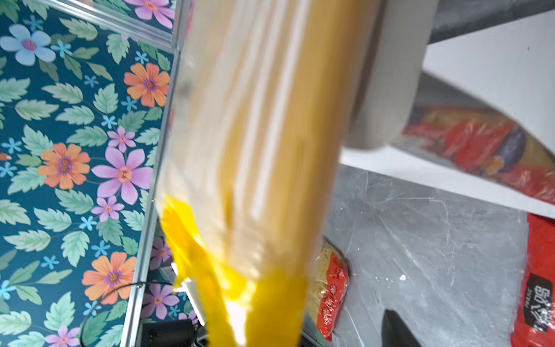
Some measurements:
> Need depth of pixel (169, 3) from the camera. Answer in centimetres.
I'd say 68 centimetres.
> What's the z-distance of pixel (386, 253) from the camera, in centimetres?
That's 44 centimetres.
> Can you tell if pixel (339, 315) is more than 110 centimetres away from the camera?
No
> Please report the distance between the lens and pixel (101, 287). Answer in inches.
28 inches from the camera.
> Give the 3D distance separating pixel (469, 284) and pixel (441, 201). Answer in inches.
It's about 5 inches.
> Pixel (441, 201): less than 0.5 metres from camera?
Yes
